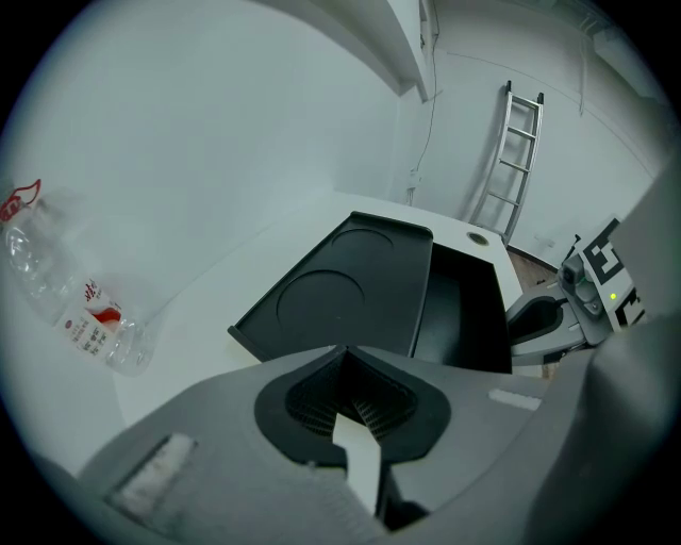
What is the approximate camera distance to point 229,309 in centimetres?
21.1

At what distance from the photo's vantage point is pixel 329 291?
154 mm

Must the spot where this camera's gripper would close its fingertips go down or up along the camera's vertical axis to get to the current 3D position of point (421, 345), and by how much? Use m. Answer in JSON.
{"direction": "down", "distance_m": 0.038}

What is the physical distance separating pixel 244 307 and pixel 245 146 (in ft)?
1.021

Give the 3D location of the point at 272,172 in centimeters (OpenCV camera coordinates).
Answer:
(-16.6, -23.7, 33.4)

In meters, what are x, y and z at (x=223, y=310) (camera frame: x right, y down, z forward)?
(-0.179, 0.060, 0.209)

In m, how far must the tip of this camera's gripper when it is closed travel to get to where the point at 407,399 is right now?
0.058

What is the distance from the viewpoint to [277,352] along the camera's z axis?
12.0 centimetres

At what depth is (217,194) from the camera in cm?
24.1

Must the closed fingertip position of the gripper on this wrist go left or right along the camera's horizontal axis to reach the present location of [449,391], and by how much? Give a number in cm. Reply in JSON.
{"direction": "right", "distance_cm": 3.6}

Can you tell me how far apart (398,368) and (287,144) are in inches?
18.84

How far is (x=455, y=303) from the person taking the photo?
0.212 metres

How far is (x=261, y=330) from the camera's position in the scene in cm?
12.2

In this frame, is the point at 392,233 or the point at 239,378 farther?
the point at 392,233

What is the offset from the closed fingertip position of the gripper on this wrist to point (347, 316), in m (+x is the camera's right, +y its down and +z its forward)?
(-0.003, -0.015, 0.023)

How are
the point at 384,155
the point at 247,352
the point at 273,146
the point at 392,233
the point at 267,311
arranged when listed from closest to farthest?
the point at 267,311 → the point at 247,352 → the point at 392,233 → the point at 273,146 → the point at 384,155

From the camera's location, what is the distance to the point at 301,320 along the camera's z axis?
0.129 meters

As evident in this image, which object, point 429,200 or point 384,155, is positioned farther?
point 429,200

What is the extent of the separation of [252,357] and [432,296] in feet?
0.854

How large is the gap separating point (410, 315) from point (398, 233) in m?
0.137

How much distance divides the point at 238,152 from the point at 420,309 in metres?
0.399

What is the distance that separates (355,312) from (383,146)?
43.21 inches

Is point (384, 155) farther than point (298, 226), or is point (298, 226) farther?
point (384, 155)

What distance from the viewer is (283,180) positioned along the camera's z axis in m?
0.371

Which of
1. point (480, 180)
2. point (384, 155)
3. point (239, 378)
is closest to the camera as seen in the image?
point (239, 378)

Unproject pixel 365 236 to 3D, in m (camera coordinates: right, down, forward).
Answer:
(0.034, -0.049, 0.224)

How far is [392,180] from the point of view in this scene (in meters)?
1.222
